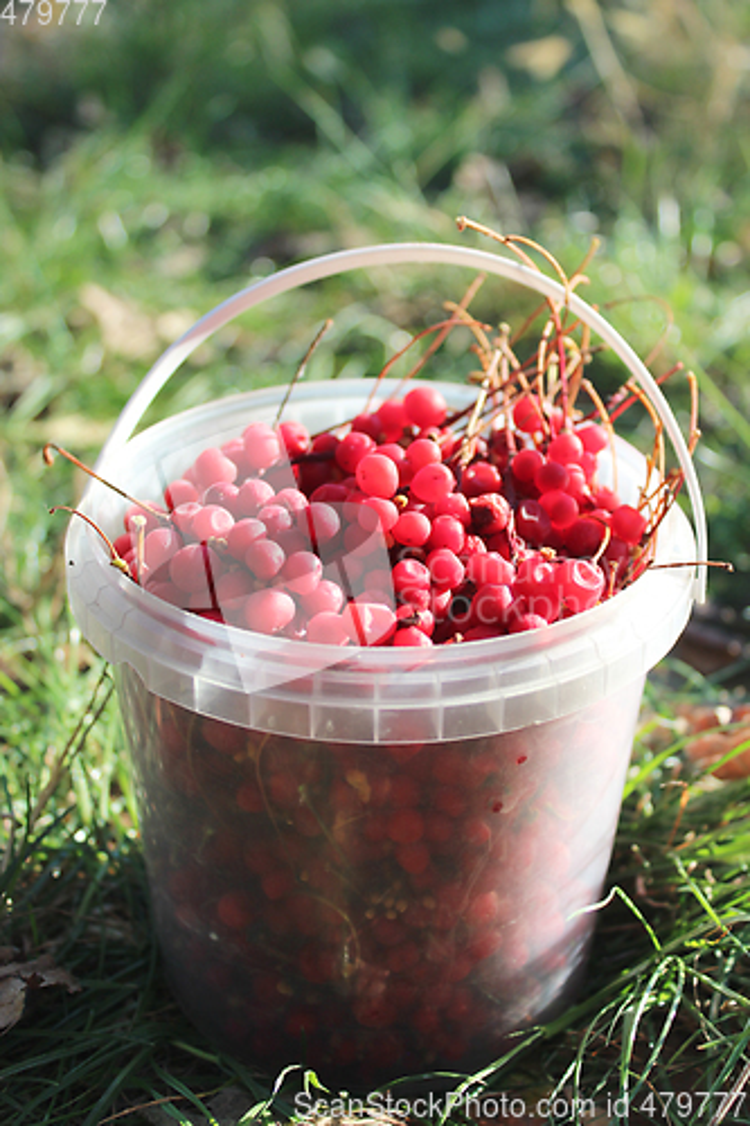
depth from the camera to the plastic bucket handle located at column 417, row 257 40.0cm
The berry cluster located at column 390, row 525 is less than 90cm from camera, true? yes
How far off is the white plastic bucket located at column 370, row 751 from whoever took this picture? 36.5cm
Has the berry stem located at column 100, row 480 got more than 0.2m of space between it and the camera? yes
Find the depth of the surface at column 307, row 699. 35.7cm
